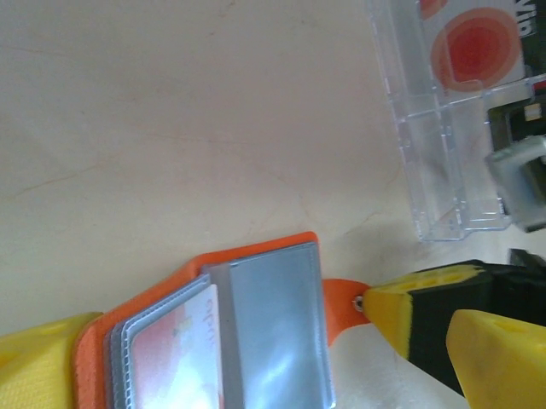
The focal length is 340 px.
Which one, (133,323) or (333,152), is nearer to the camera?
(133,323)

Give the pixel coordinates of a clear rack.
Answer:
[439, 145]

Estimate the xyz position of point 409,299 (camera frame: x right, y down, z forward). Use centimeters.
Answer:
(6.8, 4.8, 16.6)

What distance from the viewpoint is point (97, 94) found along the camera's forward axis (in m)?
0.127

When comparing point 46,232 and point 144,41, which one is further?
point 144,41

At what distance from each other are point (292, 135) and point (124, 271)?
0.111 m

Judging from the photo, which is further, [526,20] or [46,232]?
[526,20]

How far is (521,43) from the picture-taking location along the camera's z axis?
0.733 feet

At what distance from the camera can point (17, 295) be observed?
0.361 feet

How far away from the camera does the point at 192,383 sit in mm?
124

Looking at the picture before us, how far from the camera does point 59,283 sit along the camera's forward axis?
0.385 feet

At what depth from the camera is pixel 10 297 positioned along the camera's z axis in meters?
0.109

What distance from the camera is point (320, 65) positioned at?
0.204 metres

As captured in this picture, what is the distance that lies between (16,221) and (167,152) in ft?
0.194

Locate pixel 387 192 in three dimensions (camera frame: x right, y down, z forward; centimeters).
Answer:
(8.4, -0.9, 24.6)

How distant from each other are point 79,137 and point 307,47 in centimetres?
13.7

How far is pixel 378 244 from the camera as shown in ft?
0.777

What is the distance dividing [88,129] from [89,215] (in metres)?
0.032
